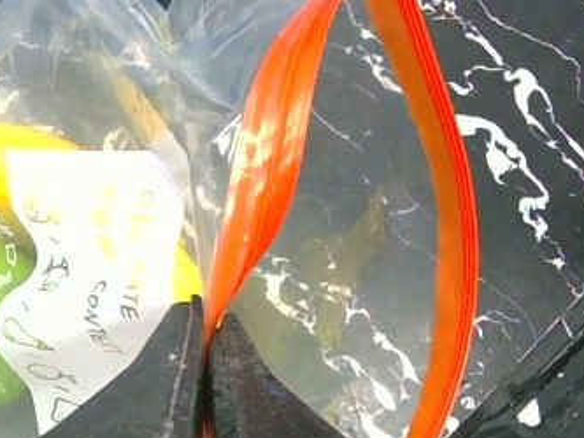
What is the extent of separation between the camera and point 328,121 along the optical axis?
0.392 meters

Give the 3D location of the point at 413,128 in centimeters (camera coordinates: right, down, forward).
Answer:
(6.2, -4.7, 40.4)

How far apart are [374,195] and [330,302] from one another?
2.37 inches

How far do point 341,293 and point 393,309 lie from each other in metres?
0.027

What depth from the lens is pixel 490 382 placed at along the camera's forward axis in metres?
0.376

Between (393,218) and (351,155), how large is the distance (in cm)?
3.8

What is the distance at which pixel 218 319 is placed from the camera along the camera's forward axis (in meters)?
0.132

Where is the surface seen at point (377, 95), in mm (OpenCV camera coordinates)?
(44, -64, 404)

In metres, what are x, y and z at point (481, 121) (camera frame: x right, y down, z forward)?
(0.099, -0.052, 0.415)

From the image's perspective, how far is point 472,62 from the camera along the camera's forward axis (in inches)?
16.69

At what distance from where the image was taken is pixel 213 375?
0.117 meters

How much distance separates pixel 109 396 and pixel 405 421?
0.283 meters

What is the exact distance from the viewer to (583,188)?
16.52 inches

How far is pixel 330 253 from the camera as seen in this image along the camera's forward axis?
37.3cm

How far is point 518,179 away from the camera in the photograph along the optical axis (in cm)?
41.1

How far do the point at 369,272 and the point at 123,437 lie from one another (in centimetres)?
29.7

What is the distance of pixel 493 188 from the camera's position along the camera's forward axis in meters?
0.406
